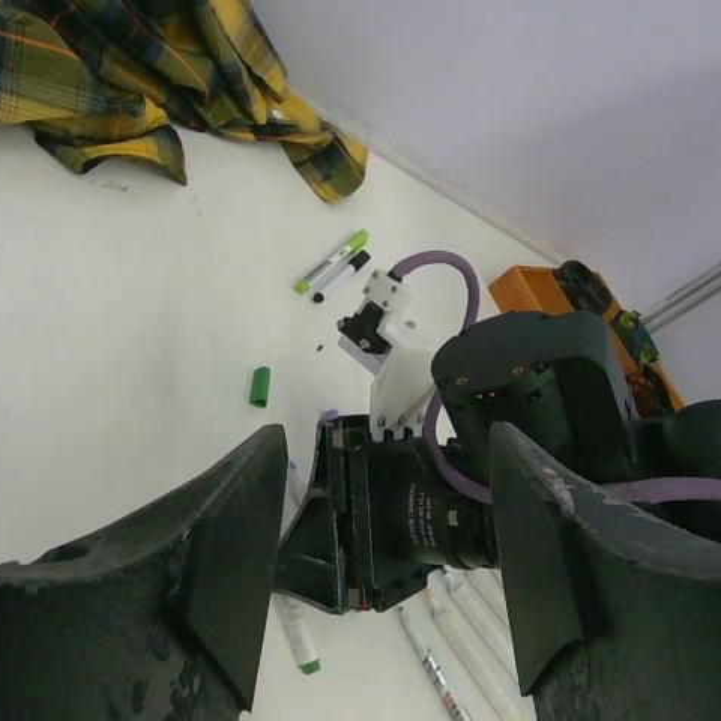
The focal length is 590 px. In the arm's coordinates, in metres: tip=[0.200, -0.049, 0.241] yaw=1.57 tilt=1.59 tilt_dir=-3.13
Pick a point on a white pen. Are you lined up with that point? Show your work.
White pen: at (418, 642)
Spot straight below the gripper: (98, 644)
Gap right in the image ≈ 0.206 m
Gap up in the image ≈ 0.034 m
Image right, in the arm's axes = (cos(yaw), sin(yaw)) = (cos(1.57), sin(1.57)) = (0.001, 1.000)
Image up, in the arm's axes = (-sin(yaw), cos(yaw)) = (-1.000, 0.001)
Move = gap right × image right + gap up × image up = 0.206 × (0.001, 1.000) + 0.034 × (-1.000, 0.001) = (-0.034, 0.206) m
New position = tip + move = (0.200, -0.049) + (-0.034, 0.206) = (0.166, 0.157) m
Length of the move = √((-0.034)² + 0.206²) = 0.209 m
Lined up (within 0.02 m)? 0.209 ≥ 0.02, so no
